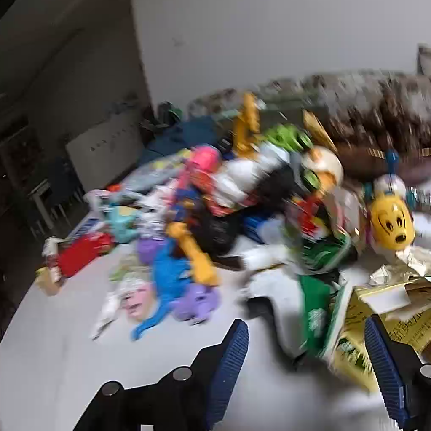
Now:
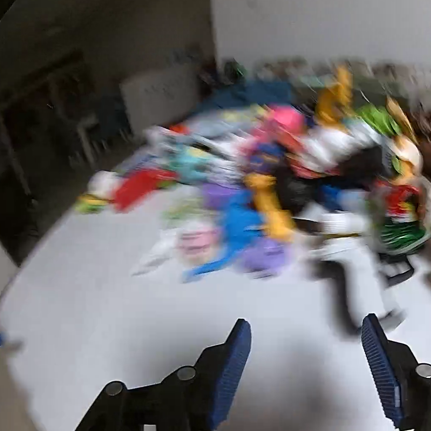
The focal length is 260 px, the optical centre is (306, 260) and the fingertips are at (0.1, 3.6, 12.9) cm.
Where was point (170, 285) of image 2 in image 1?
[122, 343]
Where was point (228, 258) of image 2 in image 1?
[164, 311]
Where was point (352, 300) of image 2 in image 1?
[283, 335]
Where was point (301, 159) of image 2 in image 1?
[215, 197]
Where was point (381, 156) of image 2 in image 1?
[293, 175]
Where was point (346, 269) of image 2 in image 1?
[274, 303]
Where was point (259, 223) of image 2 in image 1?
[185, 272]
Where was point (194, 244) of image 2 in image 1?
[133, 302]
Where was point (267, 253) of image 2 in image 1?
[198, 299]
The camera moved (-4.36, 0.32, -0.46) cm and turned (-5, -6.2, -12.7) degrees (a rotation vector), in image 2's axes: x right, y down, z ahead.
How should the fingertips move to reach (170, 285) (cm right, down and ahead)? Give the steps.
Match in image 1: (122, 343)
Lens distortion: too large to triangulate
Depth: about 22.9 cm
Right of the camera: about -13.3 cm
Down from the camera: about 2.4 cm
Offset = (right, down, depth) - fingertips = (-13.3, 2.4, 22.9) - (0.1, 3.6, 12.9) = (-13.4, -1.2, 10.0) cm
Is that point where the fingertips would close? no
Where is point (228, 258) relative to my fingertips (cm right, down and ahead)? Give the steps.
Match in image 1: (164, 311)
Lens distortion: too large to triangulate
Depth: about 24.1 cm
Right of the camera: about -7.4 cm
Down from the camera: about -0.2 cm
Offset = (right, down, depth) - fingertips = (-7.4, -0.2, 24.1) - (0.1, 3.6, 12.9) = (-7.5, -3.8, 11.2) cm
Is that point where the fingertips would close? no
